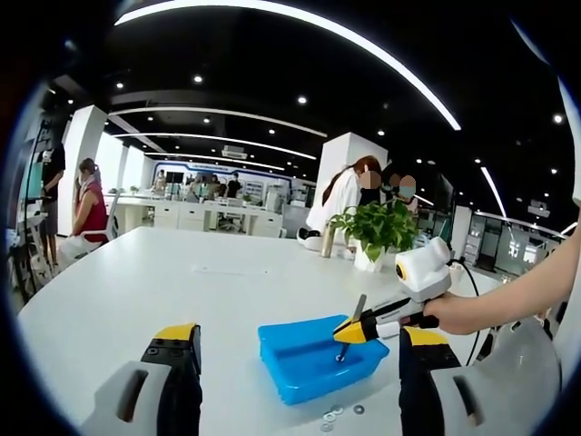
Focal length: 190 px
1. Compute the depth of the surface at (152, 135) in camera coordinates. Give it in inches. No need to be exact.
134 in.
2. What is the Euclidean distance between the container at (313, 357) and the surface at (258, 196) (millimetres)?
5080 mm.
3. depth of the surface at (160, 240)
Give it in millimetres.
689 mm.
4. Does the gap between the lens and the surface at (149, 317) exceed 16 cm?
Yes.
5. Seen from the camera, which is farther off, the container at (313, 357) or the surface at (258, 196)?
The surface at (258, 196).
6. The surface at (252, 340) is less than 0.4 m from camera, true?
Yes.
